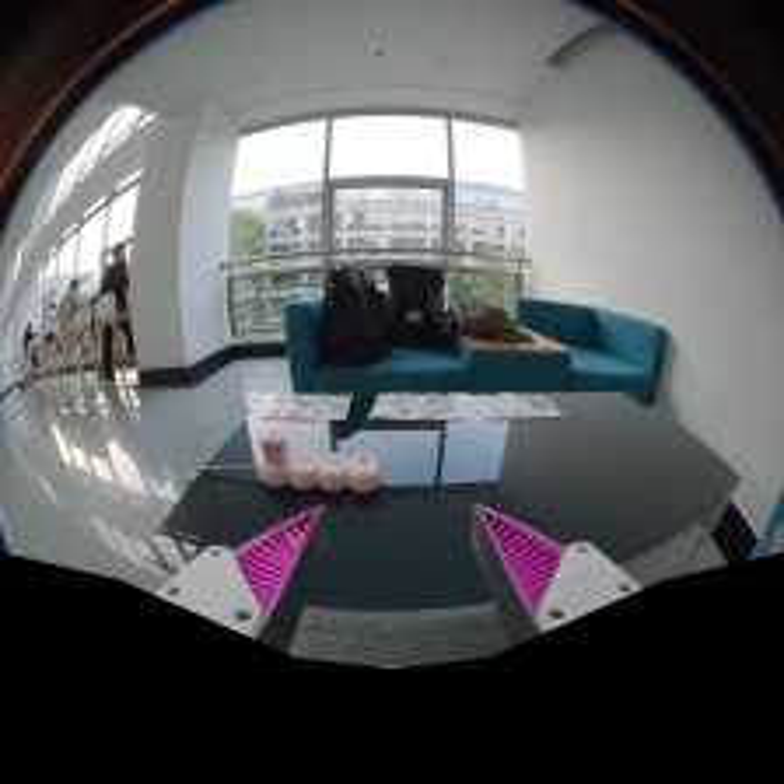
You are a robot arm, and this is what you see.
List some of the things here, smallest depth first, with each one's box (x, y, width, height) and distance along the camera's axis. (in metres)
pink cylindrical container: [259, 462, 28, 24]; 0.439 m
pink cylindrical container: [318, 452, 32, 38]; 0.442 m
pink cylindrical container: [350, 452, 32, 42]; 0.444 m
pink cylindrical container: [259, 430, 31, 36]; 0.445 m
pink cylindrical container: [287, 452, 31, 38]; 0.447 m
printed paper sheet: [371, 392, 95, 28]; 0.739 m
printed paper sheet: [476, 392, 88, 28]; 0.755 m
black backpack: [322, 266, 66, 102]; 1.090 m
wooden side table: [458, 329, 112, 63]; 1.113 m
teal sofa: [284, 294, 188, 98]; 1.131 m
brown bag: [441, 301, 91, 42]; 1.189 m
teal sofa: [514, 298, 154, 108]; 1.458 m
black backpack: [385, 262, 63, 84]; 1.474 m

